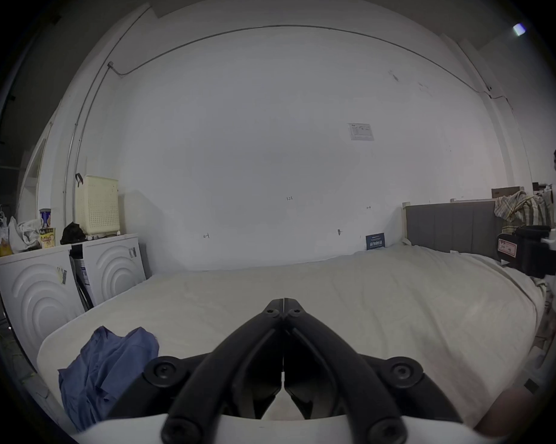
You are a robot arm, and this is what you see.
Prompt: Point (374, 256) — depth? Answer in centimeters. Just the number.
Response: 100.8

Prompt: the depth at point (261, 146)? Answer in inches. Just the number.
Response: 47.2

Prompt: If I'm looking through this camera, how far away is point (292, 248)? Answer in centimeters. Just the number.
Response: 121.4

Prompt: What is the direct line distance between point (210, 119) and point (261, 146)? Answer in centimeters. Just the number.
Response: 52.6

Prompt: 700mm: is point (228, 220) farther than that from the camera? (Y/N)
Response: Y

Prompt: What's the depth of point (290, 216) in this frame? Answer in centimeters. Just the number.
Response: 121.1

